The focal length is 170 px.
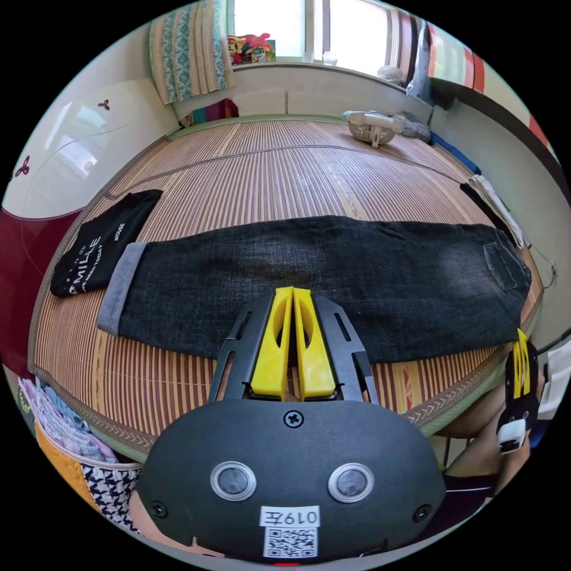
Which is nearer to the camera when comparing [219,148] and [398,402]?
[398,402]

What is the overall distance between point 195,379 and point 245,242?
261 mm

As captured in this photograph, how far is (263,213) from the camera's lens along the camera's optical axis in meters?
0.378

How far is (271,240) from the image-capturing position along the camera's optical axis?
31.6 cm

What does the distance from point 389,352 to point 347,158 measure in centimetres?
74.2

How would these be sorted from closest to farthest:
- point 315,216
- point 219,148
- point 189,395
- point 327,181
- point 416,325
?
point 189,395 < point 416,325 < point 315,216 < point 327,181 < point 219,148

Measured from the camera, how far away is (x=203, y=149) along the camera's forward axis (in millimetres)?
713

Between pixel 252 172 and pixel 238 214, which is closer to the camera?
pixel 238 214

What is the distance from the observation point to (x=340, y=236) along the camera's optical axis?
0.321 m

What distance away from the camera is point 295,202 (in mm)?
395

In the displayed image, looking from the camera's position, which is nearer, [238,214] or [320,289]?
[320,289]

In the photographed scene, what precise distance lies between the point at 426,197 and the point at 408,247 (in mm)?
407

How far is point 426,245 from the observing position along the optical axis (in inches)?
13.03

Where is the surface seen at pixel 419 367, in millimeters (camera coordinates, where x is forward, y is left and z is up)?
(240, -246, -151)

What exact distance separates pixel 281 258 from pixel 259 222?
0.107 m

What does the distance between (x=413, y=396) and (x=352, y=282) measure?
0.824ft

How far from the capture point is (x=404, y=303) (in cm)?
27.2

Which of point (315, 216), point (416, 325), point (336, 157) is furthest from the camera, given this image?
point (336, 157)

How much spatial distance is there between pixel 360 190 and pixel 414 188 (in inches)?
12.30

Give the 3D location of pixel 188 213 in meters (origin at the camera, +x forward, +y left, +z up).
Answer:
(0.406, 0.290, 0.215)

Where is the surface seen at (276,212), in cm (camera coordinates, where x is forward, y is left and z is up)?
(37.8, 3.1, 18.3)

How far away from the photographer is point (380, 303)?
27.1cm

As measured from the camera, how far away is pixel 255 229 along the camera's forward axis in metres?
0.329
